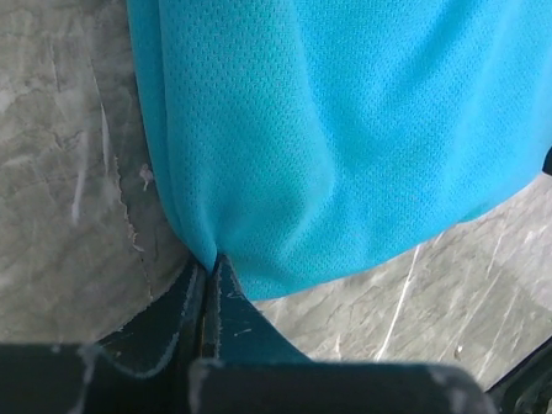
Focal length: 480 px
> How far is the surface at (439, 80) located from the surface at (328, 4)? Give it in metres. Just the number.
0.051
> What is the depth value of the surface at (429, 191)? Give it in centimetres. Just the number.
17.9
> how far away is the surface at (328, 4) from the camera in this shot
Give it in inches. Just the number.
5.2
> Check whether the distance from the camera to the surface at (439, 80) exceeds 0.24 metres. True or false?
False
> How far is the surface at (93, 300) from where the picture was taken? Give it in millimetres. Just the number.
133
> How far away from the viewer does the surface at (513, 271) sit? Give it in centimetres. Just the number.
30.5
